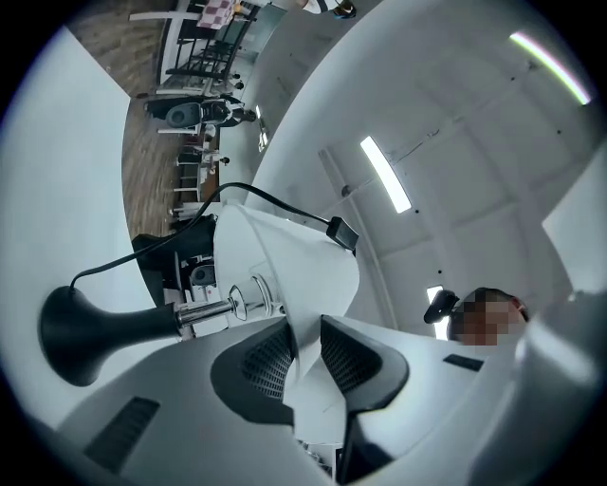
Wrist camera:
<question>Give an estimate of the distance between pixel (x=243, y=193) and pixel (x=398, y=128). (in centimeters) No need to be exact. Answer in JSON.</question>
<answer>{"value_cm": 482}</answer>
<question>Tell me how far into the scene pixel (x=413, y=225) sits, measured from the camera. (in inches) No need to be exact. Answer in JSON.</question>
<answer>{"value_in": 85}</answer>
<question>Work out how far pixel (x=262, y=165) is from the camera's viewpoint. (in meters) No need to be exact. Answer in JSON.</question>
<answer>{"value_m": 3.27}</answer>
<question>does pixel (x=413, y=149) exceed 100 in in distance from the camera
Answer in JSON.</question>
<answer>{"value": false}</answer>
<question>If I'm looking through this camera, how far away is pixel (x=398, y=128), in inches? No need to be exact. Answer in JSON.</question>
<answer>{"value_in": 77}</answer>
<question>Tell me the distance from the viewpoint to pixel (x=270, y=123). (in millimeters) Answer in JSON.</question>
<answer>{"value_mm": 4425}</answer>
